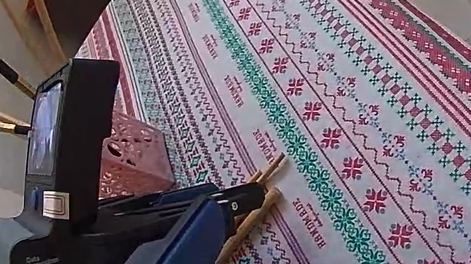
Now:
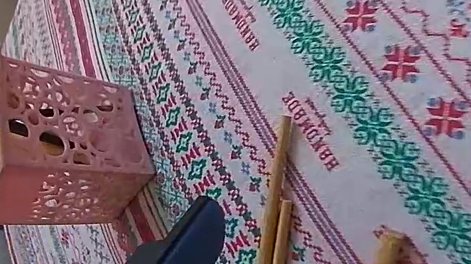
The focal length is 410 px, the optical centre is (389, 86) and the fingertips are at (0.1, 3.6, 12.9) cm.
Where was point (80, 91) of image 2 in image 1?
[124, 123]
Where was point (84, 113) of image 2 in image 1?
[131, 143]
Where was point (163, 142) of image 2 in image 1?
[187, 178]
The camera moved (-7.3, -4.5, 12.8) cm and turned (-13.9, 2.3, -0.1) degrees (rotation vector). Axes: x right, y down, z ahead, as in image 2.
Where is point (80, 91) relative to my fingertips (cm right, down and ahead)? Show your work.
Match in image 1: (124, 123)
Lens distortion: too large to triangulate
Depth by eye ≈ 19.1 cm
Right of the camera ≈ -18.2 cm
Down from the camera ≈ 0.3 cm
Offset = (right, down, depth) - fingertips = (-18.2, 0.3, 19.1) - (0.1, 3.6, 12.9) = (-18.3, -3.3, 6.2) cm
Between the fingers? no
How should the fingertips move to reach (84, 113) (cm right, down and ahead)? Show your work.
Match in image 1: (131, 143)
Lens distortion: too large to triangulate
Depth by eye ≈ 18.5 cm
Right of the camera ≈ -17.3 cm
Down from the camera ≈ 1.5 cm
Offset = (right, down, depth) - fingertips = (-17.3, 1.5, 18.5) - (0.1, 3.6, 12.9) = (-17.4, -2.1, 5.6) cm
Between the fingers? no
